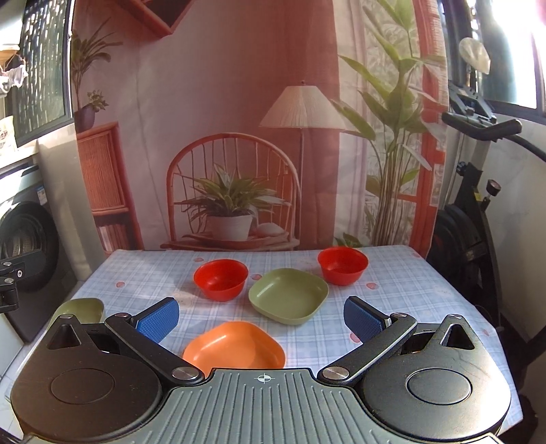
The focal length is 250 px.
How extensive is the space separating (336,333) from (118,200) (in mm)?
772

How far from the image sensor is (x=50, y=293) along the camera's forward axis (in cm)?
111.8

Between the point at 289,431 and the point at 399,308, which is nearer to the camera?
the point at 289,431

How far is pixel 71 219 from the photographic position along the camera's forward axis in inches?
47.93

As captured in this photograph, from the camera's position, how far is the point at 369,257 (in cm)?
65.5

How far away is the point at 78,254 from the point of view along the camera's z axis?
52.49 inches

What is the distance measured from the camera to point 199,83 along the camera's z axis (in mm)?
603

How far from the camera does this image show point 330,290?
0.545 meters

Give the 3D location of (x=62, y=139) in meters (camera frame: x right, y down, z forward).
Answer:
(-1.102, -0.547, 1.008)

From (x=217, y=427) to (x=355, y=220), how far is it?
0.823m

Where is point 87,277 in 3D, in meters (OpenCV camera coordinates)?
(-1.182, 0.262, 1.420)

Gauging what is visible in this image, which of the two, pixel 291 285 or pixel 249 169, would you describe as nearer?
pixel 291 285

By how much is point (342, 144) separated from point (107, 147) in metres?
0.732

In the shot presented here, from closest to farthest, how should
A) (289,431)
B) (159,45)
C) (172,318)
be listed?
(289,431)
(172,318)
(159,45)

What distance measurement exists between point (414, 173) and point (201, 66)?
72.4 centimetres

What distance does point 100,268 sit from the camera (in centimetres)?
66.3

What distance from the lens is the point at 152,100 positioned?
623 mm

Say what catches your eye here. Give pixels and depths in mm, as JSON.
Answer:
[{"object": "green plate", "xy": [288, 295], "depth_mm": 539}, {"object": "checked bench", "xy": [143, 273], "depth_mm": 637}, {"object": "orange plate", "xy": [235, 347], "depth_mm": 414}]
